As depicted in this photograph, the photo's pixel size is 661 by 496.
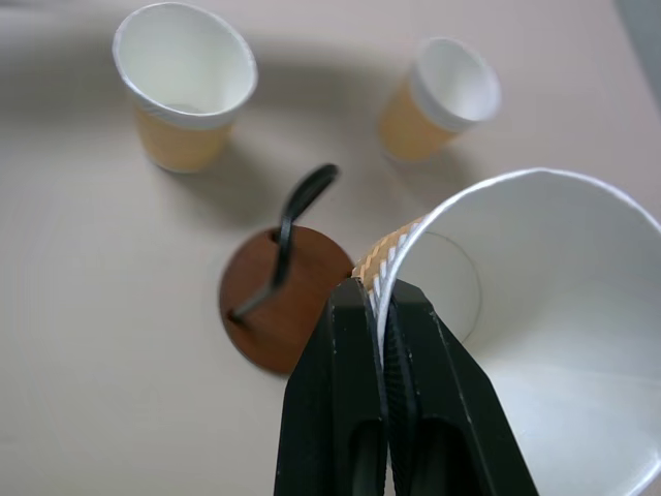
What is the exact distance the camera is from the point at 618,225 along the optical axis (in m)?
0.083

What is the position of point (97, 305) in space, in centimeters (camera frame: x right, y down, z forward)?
(-14.0, 3.5, 24.8)

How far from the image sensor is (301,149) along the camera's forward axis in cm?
32.8

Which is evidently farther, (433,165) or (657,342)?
(433,165)

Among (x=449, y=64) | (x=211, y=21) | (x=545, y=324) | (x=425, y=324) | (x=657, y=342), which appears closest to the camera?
(x=425, y=324)

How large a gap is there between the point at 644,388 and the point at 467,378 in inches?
2.49

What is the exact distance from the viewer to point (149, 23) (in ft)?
0.747

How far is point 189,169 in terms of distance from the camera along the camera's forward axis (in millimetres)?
284

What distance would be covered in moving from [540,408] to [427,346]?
7.0cm

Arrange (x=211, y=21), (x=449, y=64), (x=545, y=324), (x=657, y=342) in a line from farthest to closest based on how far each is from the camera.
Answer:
(x=449, y=64) → (x=211, y=21) → (x=545, y=324) → (x=657, y=342)

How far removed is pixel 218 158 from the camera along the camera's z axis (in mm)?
300

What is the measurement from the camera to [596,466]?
3.62 inches

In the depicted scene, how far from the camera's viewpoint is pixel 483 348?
0.145m

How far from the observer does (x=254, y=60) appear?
1.088ft

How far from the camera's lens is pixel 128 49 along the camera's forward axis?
0.226 metres

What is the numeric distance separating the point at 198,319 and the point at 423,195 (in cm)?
22.1

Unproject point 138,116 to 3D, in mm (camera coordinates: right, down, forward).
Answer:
(-108, -76, 235)

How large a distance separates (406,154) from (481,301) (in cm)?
23.0

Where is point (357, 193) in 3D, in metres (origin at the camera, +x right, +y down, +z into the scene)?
(0.027, -0.045, 0.340)

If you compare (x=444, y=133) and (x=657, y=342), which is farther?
(x=444, y=133)

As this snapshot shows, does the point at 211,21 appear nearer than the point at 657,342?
No

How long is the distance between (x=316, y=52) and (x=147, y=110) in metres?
0.192

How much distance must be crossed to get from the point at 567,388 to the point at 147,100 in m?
0.226
